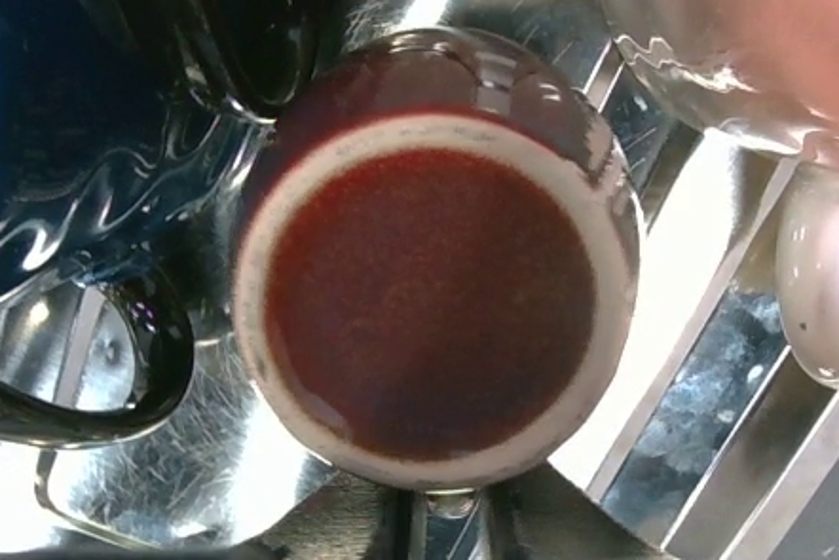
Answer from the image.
> To give the pink mug @ (817,18) more sideways clearance from the small brown mug @ (437,302), which way should the pink mug @ (817,18) be slid in the image, left or right?
(A) right (B) left
(A)
> If the aim is to nudge the small brown mug @ (437,302) so it ends up nearer the pink mug @ (817,18), should the gripper contact the small brown mug @ (437,302) on its left or right side from the camera's perspective?
(A) right (B) left
(B)
